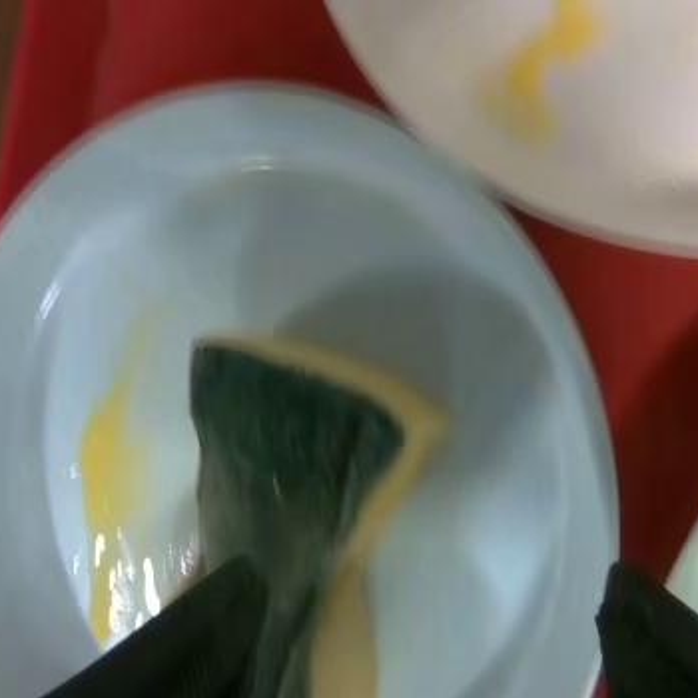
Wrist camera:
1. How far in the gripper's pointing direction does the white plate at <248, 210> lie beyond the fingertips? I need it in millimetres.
98
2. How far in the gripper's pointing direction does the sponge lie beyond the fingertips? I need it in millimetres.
36
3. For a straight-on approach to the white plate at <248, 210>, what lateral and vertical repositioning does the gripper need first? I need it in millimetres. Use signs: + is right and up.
-48, 35
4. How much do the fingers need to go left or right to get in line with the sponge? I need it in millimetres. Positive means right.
-21
